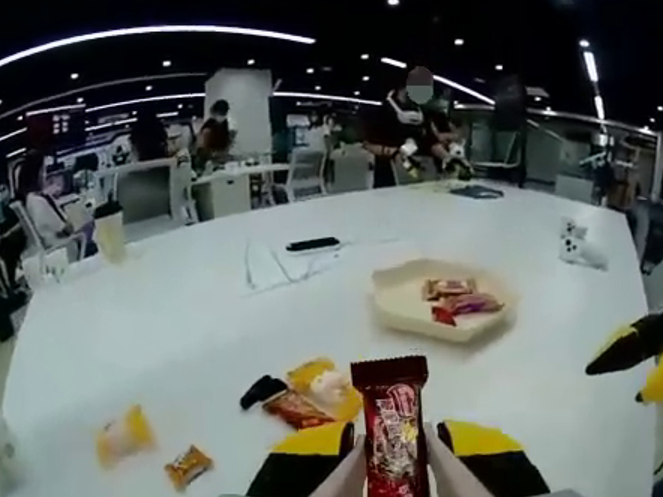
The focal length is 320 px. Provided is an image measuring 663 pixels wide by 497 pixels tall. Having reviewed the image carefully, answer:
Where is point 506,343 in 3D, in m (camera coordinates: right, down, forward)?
(0.214, 0.117, 0.338)

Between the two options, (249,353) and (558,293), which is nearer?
(249,353)

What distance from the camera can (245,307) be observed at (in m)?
0.464

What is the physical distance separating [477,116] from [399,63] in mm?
1638

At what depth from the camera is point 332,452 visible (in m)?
0.081

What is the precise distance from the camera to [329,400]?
0.887 feet

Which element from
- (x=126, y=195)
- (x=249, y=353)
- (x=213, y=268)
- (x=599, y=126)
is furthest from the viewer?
(x=599, y=126)

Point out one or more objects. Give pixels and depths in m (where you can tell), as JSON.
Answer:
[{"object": "cable", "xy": [282, 274]}, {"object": "red snack packet", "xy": [395, 455], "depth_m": 0.090}, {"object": "white table", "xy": [173, 311], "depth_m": 0.456}, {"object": "yellow packet", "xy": [125, 434]}, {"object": "beige hexagonal container", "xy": [405, 307]}]

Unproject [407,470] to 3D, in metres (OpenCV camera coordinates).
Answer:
(0.022, 0.075, 0.086)

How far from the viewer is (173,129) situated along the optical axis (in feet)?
11.321

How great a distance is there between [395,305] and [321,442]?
0.366 metres

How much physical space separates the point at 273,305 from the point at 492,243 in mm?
549

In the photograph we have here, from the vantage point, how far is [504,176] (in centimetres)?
201.1

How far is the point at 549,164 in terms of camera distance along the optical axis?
4326 mm

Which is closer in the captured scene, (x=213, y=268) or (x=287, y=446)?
(x=287, y=446)

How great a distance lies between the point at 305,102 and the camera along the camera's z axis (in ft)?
17.309

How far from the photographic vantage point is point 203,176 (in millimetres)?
2843

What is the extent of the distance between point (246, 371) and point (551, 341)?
14.95 inches
